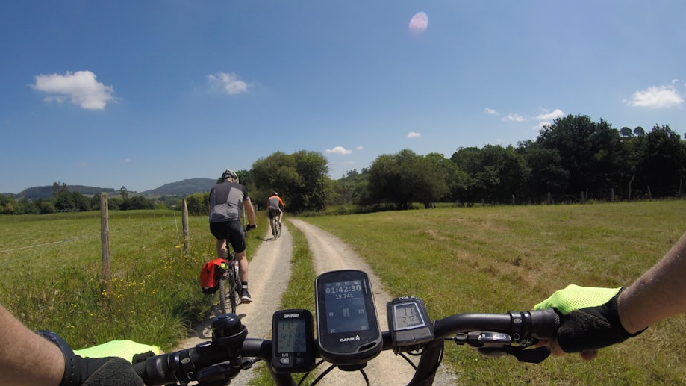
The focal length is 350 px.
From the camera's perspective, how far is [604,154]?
54.7 metres

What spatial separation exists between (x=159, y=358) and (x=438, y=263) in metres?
8.80

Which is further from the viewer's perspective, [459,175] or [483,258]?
[459,175]

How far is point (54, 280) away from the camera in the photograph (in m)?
6.42

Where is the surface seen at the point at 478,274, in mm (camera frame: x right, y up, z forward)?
(3220, -1948, 8235)

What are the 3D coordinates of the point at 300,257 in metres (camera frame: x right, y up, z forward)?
(-1.35, -2.07, 10.94)

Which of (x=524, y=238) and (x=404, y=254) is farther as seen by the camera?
(x=524, y=238)

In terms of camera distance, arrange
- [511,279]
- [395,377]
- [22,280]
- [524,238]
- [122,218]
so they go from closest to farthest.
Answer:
[395,377] < [22,280] < [511,279] < [524,238] < [122,218]

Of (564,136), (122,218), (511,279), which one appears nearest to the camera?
(511,279)

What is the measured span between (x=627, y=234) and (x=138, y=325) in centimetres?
1657

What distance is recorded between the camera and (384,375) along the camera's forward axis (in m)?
3.89

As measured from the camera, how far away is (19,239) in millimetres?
23571

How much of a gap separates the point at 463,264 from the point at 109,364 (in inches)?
363

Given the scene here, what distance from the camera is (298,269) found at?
9101 mm

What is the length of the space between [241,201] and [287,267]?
4.12 m

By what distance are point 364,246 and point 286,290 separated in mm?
5671

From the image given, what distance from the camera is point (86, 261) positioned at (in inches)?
442

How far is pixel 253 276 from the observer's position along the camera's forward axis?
874cm

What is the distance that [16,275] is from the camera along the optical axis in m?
7.98

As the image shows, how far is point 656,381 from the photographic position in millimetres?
3568

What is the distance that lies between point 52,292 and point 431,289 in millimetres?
6486

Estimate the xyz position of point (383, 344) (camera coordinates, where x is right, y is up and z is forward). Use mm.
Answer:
(153, -577, 1308)

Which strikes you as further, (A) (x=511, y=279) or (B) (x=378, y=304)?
(A) (x=511, y=279)
